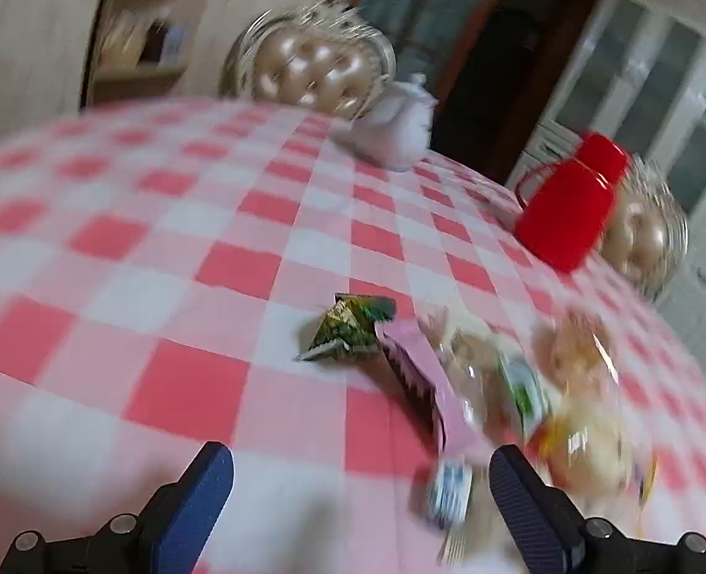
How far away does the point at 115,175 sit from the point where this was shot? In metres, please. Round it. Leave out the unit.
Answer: 0.32
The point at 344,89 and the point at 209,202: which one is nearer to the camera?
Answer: point at 209,202
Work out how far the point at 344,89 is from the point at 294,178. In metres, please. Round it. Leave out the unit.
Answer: 0.90
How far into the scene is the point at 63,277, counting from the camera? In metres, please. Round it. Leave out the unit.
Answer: 0.20
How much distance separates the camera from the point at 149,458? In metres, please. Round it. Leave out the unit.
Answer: 0.14
